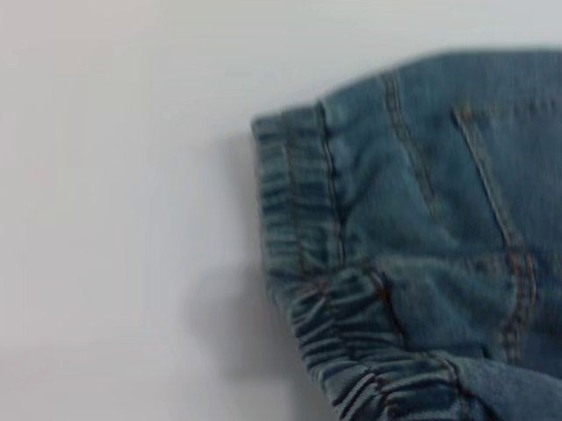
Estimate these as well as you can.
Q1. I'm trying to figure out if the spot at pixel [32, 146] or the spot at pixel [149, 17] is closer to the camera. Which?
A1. the spot at pixel [32, 146]

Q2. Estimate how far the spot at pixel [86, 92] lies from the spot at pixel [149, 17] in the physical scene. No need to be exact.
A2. Somewhere around 8 centimeters.

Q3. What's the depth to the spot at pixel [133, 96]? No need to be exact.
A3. About 35 centimeters.

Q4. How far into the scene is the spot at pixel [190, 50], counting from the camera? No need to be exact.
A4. Depth: 37 centimeters.

